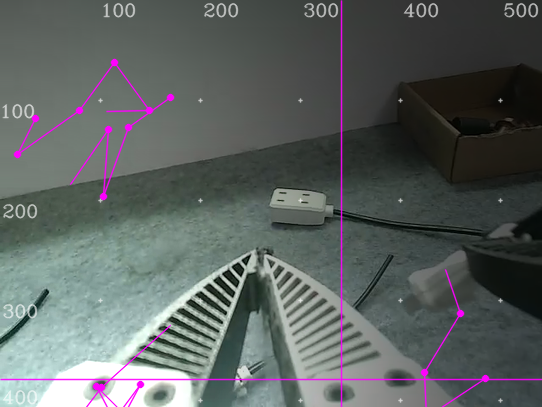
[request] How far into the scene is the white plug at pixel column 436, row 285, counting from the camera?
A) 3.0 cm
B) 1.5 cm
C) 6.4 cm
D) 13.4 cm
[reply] D) 13.4 cm
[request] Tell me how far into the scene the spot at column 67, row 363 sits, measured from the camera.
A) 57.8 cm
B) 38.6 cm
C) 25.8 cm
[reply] C) 25.8 cm
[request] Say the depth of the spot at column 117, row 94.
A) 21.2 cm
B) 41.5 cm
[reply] B) 41.5 cm
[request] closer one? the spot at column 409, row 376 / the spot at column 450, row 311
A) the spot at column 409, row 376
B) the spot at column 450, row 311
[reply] A) the spot at column 409, row 376
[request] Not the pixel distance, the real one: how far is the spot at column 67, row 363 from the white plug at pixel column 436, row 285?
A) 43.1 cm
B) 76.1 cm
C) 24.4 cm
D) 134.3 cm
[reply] C) 24.4 cm
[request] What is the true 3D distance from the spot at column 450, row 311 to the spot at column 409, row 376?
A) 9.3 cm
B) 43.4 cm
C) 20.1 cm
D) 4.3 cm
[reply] C) 20.1 cm
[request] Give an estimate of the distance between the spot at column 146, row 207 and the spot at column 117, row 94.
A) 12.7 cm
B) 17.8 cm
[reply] A) 12.7 cm
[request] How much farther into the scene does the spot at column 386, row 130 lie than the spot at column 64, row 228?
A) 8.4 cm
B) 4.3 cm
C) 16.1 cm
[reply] A) 8.4 cm
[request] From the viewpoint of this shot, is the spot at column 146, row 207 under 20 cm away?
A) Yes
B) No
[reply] B) No
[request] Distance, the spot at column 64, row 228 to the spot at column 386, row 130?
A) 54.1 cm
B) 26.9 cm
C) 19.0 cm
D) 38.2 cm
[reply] D) 38.2 cm
